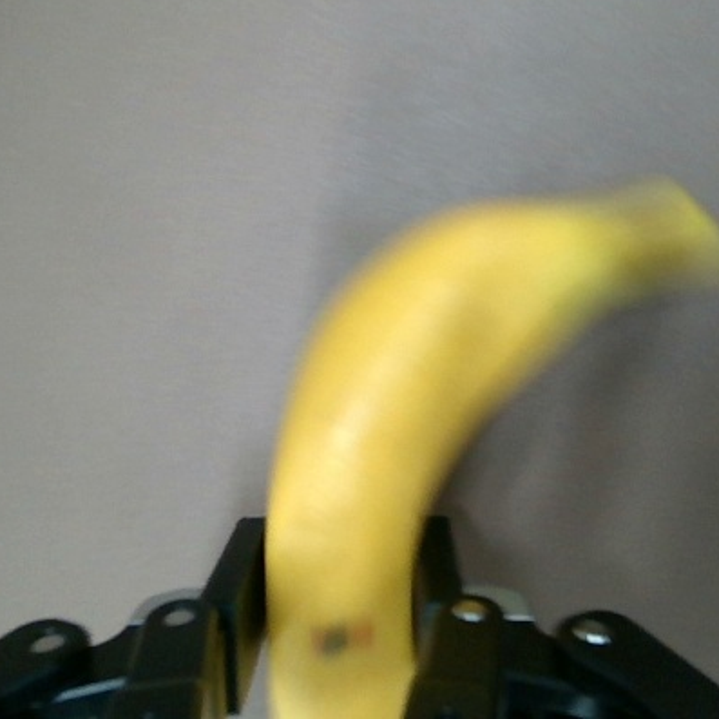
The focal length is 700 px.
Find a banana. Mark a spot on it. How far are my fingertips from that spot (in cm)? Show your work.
Where the fingertips would meet: pixel (343, 557), depth ≈ 16.4 cm
Banana: pixel (464, 306), depth ≈ 13.6 cm
Ahead = object depth - fingertip depth = 13.6 - 16.4 = -2.8 cm
Right of the fingertips ≈ 2.5 cm
Down from the fingertips ≈ -5.9 cm
Total distance = √(ahead² + right² + down²) = √((-2.8)² + 2.5² + (-5.9)²) = 7.0 cm
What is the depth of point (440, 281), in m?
0.137
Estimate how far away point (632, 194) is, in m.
0.157
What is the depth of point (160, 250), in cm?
17.3
